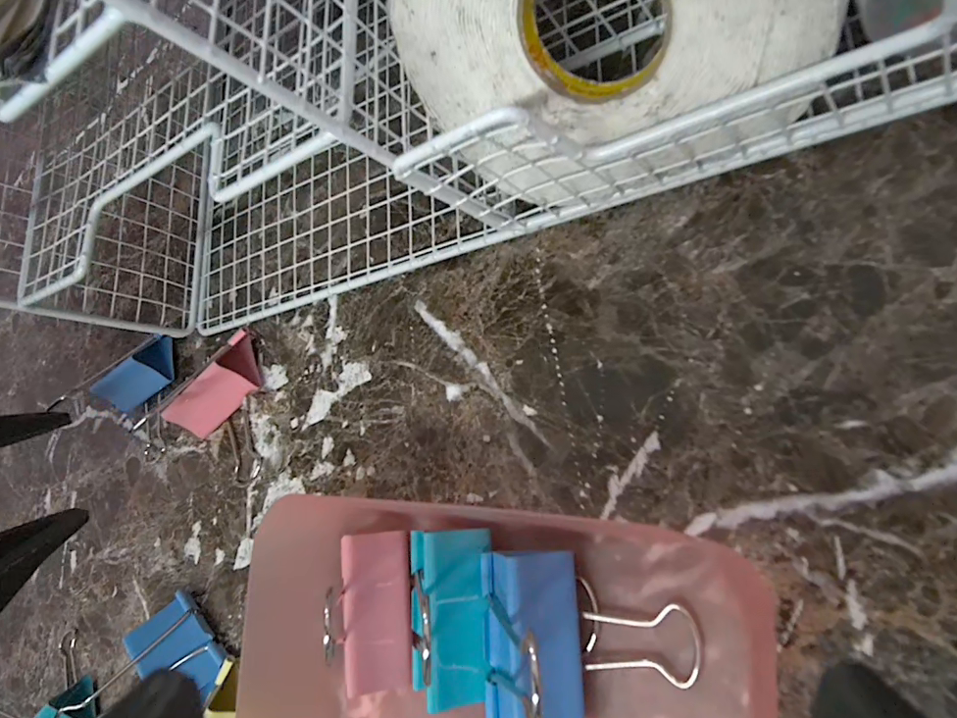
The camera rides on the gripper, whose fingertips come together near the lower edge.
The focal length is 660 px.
Robot, how far forward along the gripper's pointing direction is the blue binder clip located at (443, 552) from your fingertips? Answer in a sentence. Answer: The blue binder clip located at (443, 552) lies ahead of the gripper tips, along the gripper axis, by 10.2 cm.
Is the blue binder clip located at (443, 552) right of the gripper or left of it? Answer in a sentence. Answer: Relative to the end effector, the blue binder clip located at (443, 552) falls on the left.
